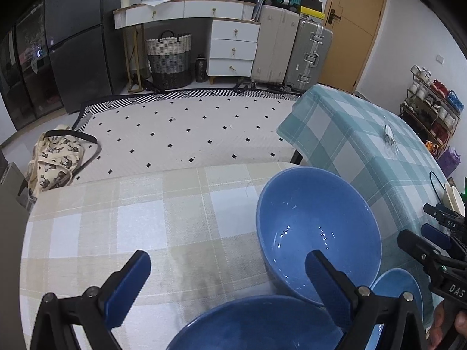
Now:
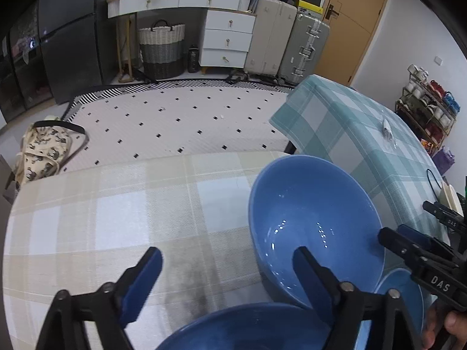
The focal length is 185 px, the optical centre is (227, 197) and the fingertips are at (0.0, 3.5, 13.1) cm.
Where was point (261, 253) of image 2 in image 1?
[268, 256]
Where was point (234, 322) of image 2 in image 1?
[242, 313]
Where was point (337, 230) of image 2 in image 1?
[338, 233]
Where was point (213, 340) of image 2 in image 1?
[222, 332]
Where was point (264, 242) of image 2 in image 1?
[271, 245]
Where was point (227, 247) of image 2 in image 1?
[238, 250]
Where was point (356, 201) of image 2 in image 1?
[356, 208]
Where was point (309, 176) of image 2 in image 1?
[311, 185]
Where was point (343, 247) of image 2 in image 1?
[344, 249]
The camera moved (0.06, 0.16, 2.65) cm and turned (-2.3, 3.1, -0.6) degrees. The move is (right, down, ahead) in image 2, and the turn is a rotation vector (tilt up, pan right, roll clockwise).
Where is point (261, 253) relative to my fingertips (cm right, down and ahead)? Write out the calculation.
Match in image 1: (268, 256)
Lens distortion: small
With the camera's turn undone = (268, 256) rotated by (2.3, -3.1, 0.6) degrees = (257, 248)
Shift in y = 248 - 253 = -5 px, too small to triangulate
Depth by eye: about 12.7 cm
Right of the camera: about 2.4 cm
Down from the camera: about 4.0 cm
Offset = (right, down, depth) - fingertips = (2.4, 4.0, 12.7) - (0.0, 3.5, 13.1) = (2.4, 0.5, -0.4) cm
Between the fingers? maybe
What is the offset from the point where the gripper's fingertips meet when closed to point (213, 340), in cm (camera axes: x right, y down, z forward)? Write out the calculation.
Match in image 1: (222, 332)
Lens distortion: too large to triangulate
Depth by eye: about 11.9 cm
Right of the camera: about -1.2 cm
Down from the camera: about 11.9 cm
Offset = (right, down, depth) - fingertips = (-1.2, 11.9, 11.9) - (0.0, 3.5, 13.1) = (-1.2, 8.4, -1.2) cm
Between the fingers? no
